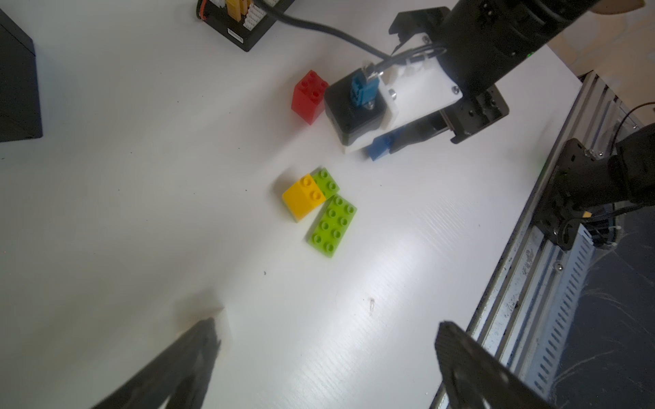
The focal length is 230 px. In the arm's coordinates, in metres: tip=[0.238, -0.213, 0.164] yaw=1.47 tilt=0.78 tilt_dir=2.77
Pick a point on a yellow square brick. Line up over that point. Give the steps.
Yellow square brick: pixel (303, 196)
Where the gripper would land: (290, 296)
Offset right in the picture ≈ 0.006 m
Offset up in the picture ≈ 0.091 m
Picture right, in the arm's axes = (cos(yaw), sin(yaw)) = (cos(1.47), sin(1.47)) = (0.101, 0.995)
Picture up, in the arm's axes = (-sin(yaw), cos(yaw)) = (-0.995, 0.101)
Move = offset right × picture right + offset up × picture up = 0.006 × (0.101, 0.995) + 0.091 × (-0.995, 0.101) = (-0.090, 0.015) m
New position = tip + move = (0.238, -0.213) + (-0.090, 0.015) = (0.148, -0.198) m
Length of the move = √((-0.090)² + 0.015²) = 0.091 m
Lined up already (within 0.02 m)? 0.091 ≥ 0.02, so no
